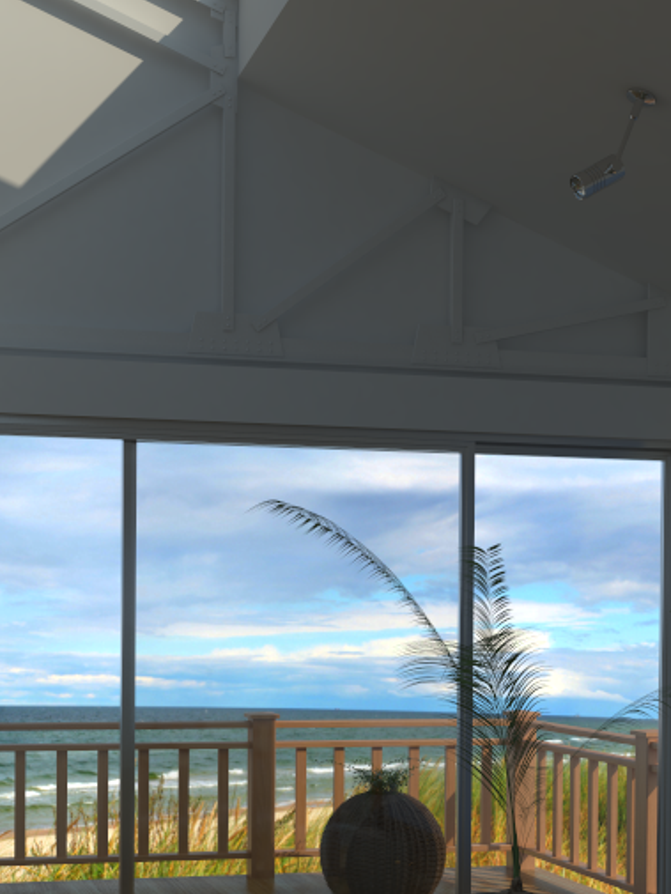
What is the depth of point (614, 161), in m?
4.685
